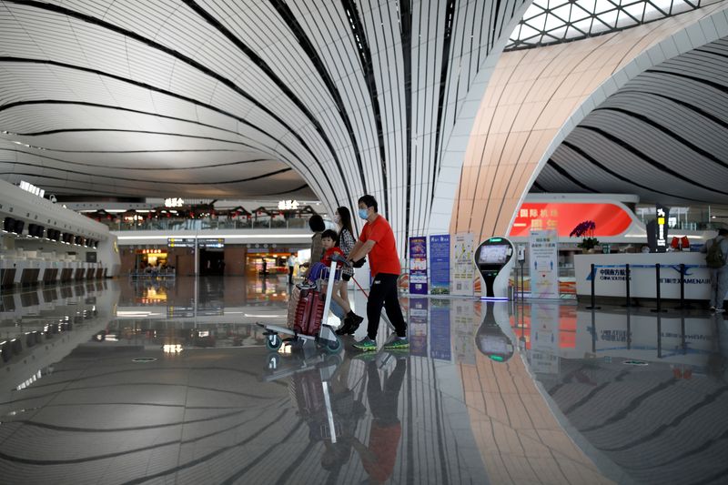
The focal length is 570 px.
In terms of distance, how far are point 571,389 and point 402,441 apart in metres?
1.55

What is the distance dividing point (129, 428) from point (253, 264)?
162ft

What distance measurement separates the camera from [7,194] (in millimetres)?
19812

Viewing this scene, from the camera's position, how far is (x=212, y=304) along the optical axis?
12.1 m

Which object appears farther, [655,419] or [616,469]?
[655,419]

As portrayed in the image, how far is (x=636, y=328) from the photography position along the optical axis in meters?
7.41

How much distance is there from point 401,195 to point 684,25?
10.7 meters

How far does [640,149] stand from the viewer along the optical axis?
111 ft

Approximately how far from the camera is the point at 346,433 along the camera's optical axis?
2.61m

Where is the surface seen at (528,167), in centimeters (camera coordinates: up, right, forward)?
(273, 601, 2100)

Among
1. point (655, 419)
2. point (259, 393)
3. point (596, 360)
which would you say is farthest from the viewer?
point (596, 360)

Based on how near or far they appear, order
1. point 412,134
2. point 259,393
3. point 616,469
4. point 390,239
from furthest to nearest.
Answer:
point 412,134 > point 390,239 > point 259,393 > point 616,469

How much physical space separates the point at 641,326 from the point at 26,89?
23.5 metres

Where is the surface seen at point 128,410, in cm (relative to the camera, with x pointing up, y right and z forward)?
(-88, -124, 302)

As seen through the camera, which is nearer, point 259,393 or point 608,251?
point 259,393

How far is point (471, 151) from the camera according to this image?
876 inches

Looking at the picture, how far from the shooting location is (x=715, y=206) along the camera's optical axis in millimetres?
52062

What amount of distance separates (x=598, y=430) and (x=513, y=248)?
12528mm

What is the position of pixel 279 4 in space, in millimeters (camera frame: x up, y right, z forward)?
(6321, -2232, 15227)

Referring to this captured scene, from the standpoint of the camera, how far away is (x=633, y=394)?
3408 millimetres

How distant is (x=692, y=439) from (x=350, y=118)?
58.9 ft

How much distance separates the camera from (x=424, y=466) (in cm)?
218
